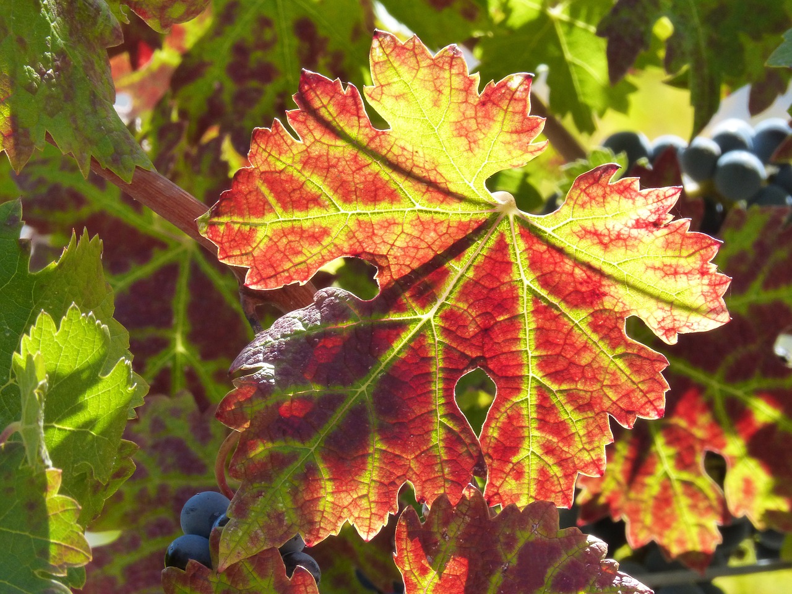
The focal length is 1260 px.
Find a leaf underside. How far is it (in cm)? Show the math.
Location: (437, 305)
Edge pixels: (231, 468), (627, 179)
Span in the image = sqrt((627 - 231)^2 + (468 - 179)^2) = 490 px
Physical span ≈ 11.0 cm
Distance from the camera = focal length * physical span / span in the image = 1260 * 11.0 / 490 = 28.3 cm
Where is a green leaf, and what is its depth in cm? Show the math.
Location: (80, 398)
Edge pixels: (69, 309), (98, 513)
Span in the image = sqrt((98 - 69)^2 + (513 - 309)^2) = 206 px
Physical span ≈ 4.5 cm
Distance from the camera = focal length * physical span / span in the image = 1260 * 4.5 / 206 = 27.5 cm
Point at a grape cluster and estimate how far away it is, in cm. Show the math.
Location: (217, 518)
Edge pixels: (182, 526), (318, 565)
Span in the image = sqrt((318 - 182)^2 + (565 - 526)^2) = 141 px
Physical span ≈ 3.3 cm
Distance from the camera = focal length * physical span / span in the image = 1260 * 3.3 / 141 = 29.5 cm
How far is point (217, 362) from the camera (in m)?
0.408
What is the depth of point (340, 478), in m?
0.275
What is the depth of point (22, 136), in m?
0.302
